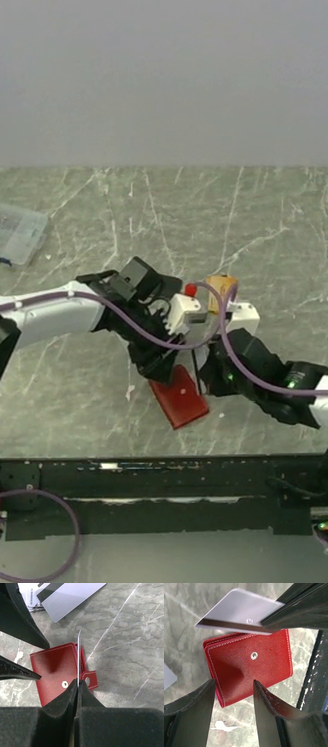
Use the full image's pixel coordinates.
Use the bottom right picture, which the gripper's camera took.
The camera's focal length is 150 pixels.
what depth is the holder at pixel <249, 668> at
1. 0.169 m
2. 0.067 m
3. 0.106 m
1
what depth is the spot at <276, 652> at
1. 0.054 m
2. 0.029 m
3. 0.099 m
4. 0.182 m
4
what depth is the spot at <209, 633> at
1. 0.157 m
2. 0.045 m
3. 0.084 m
1
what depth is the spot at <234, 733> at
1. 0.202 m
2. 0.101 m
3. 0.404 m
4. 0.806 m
1
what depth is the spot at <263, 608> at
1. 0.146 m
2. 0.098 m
2
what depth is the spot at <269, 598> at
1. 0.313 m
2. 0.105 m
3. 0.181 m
3
